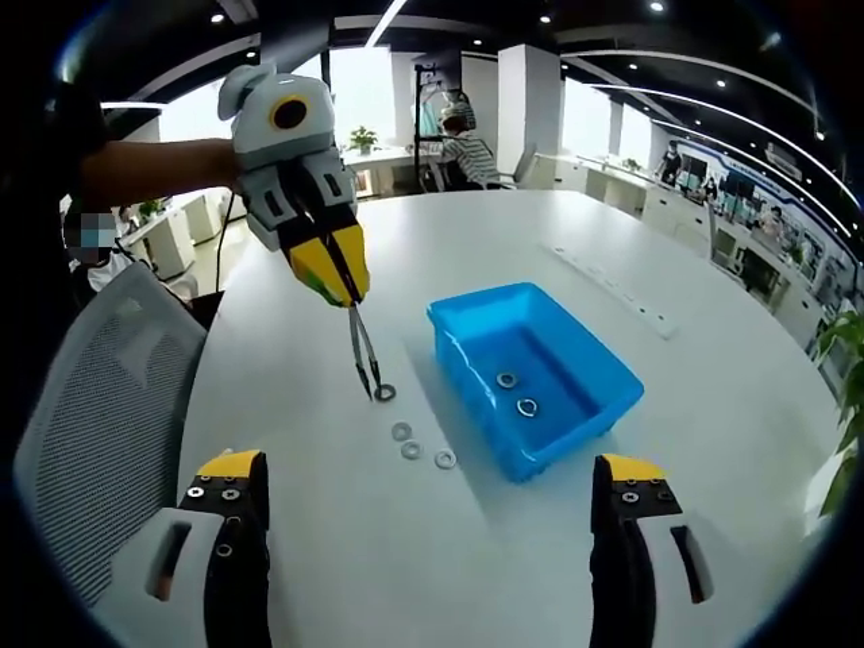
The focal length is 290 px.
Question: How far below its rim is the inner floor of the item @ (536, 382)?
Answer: Approx. 5.0 cm.

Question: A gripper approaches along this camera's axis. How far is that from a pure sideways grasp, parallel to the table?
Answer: Approx. 39°.

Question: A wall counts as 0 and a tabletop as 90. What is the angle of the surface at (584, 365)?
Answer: Approx. 8°.

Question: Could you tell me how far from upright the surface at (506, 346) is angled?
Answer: Approx. 88°.

